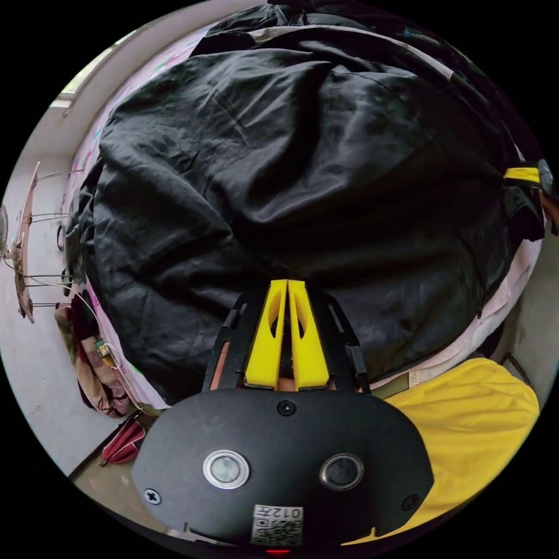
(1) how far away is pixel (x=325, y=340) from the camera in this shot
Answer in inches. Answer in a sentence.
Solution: I'd say 3.0 inches.
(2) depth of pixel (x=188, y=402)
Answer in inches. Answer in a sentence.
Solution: Pixel (x=188, y=402) sits about 1.8 inches away.
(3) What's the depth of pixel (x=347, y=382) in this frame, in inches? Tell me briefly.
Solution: Approximately 2.3 inches.
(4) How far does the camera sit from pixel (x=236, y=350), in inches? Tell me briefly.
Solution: 2.8 inches from the camera.
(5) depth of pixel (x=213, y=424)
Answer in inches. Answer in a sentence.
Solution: I'd estimate 1.6 inches.
